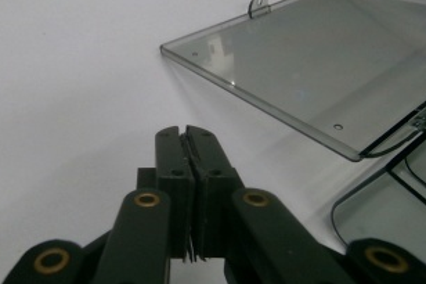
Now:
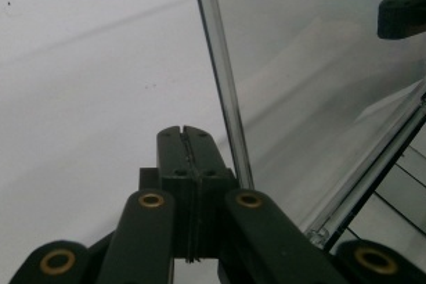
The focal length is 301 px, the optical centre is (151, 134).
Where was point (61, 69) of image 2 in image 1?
[141, 9]
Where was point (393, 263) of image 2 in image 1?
on the gripper
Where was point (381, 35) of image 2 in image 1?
moved
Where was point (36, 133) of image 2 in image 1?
[121, 56]
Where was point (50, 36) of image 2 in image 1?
out of view
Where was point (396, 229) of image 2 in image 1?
out of view
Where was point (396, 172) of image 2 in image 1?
out of view
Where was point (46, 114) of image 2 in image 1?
[129, 42]
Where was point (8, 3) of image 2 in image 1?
out of view
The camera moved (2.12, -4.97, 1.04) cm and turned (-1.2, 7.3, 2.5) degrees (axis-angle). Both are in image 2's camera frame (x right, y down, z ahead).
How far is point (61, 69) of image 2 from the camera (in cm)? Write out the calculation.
Same point in image 1: (141, 9)
Lens distortion: small
Without the rotation = (141, 9) rotated by (1.2, -7.3, -2.5) degrees = (96, 1)
Parallax in y = 1 − 69 = -68 px
Pixels from centre = 1 − 134 = -133 px
Depth = (focal length × move down − pixels from centre × move ahead) / parallax = (301 × (-4.97) − (-133) × 1.04) / (-68) = (-1495.97 − (-138.32)) / (-68) = -1357.65 / (-68) = 20.0 cm
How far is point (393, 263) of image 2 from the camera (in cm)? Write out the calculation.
Same point in image 1: it moves with the camera, so can't triangulate
Depth by eye ≈ 5.3 cm
